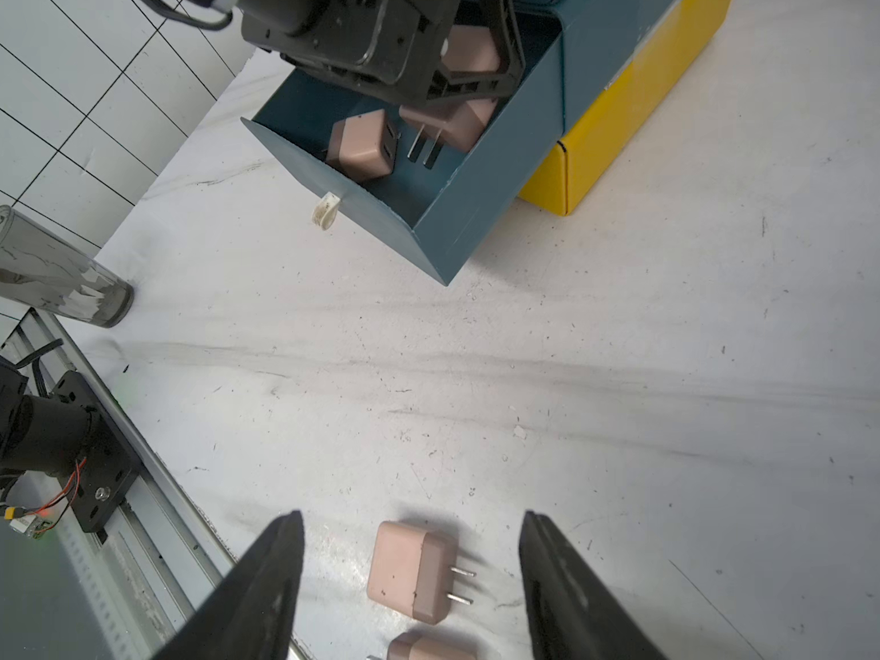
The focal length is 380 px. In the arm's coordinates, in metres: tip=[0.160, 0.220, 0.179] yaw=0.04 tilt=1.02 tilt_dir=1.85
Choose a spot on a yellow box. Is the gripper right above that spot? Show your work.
Yellow box: at (619, 122)
Going straight down, the gripper lands at: (511, 543)
Error right in the picture ≈ 0.113 m
Error up in the picture ≈ 0.250 m
Picture right, in the arm's axes = (cos(yaw), sin(yaw)) = (cos(0.04), sin(0.04)) = (0.999, 0.040)
Picture up, in the arm's axes = (-sin(yaw), cos(yaw)) = (-0.040, 0.999)
Move = error right · picture right + error up · picture up = 0.113 · (0.999, 0.040) + 0.250 · (-0.040, 0.999) = (0.103, 0.254) m
Goal = tip + move = (0.160, 0.220) + (0.103, 0.254) = (0.263, 0.474) m
Distance to move = √(0.103² + 0.254²) = 0.274 m
Lined up (within 0.02 m)? 0.274 ≥ 0.02, so no
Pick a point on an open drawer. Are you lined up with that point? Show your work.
Open drawer: at (482, 182)
Going straight down, the gripper lands at: (511, 543)
Error right in the picture ≈ 0.020 m (measured in the arm's xy plane; from this camera angle, the point appears left of the landing spot)
Error up in the picture ≈ 0.152 m
Picture right, in the arm's axes = (cos(yaw), sin(yaw)) = (cos(0.04), sin(0.04)) = (0.999, 0.040)
Picture up, in the arm's axes = (-sin(yaw), cos(yaw)) = (-0.040, 0.999)
Move = error right · picture right + error up · picture up = 0.020 · (0.999, 0.040) + 0.152 · (-0.040, 0.999) = (0.014, 0.153) m
Goal = tip + move = (0.160, 0.220) + (0.014, 0.153) = (0.174, 0.373) m
Distance to move = √(0.014² + 0.153²) = 0.154 m
Lined up (within 0.02 m)? 0.154 ≥ 0.02, so no
